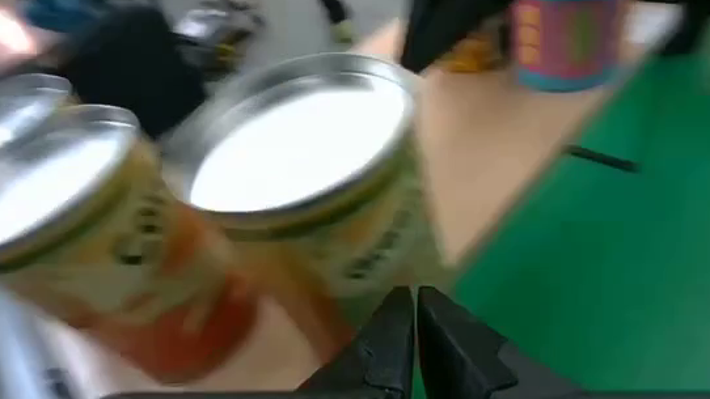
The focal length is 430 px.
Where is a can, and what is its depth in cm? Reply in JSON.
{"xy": [76, 230], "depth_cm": 12.0}
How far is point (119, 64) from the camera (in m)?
2.11
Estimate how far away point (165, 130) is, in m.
2.37
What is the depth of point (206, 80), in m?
2.73
